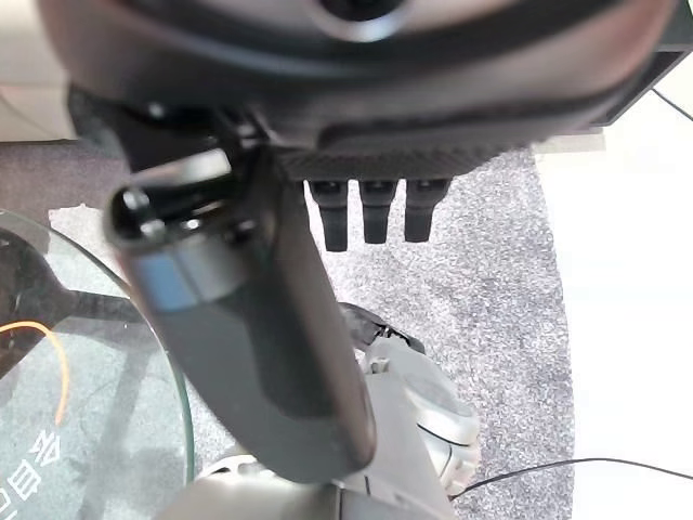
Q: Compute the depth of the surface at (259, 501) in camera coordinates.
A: The camera sees the surface at (259, 501) at a depth of 3.5 in.
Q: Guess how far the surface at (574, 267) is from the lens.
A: From the viewpoint of this photo, the surface at (574, 267) is 22.6 in away.
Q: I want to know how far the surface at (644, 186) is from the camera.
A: The camera sees the surface at (644, 186) at a depth of 23.2 in.
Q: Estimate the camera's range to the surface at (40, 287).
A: Relative to the camera, the surface at (40, 287) sits at a depth of 11.9 in.
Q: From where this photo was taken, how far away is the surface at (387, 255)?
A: The z-distance from the camera to the surface at (387, 255) is 24.0 in.
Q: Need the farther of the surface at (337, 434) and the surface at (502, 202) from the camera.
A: Seen from the camera, of the surface at (337, 434) and the surface at (502, 202) the further one is the surface at (502, 202).
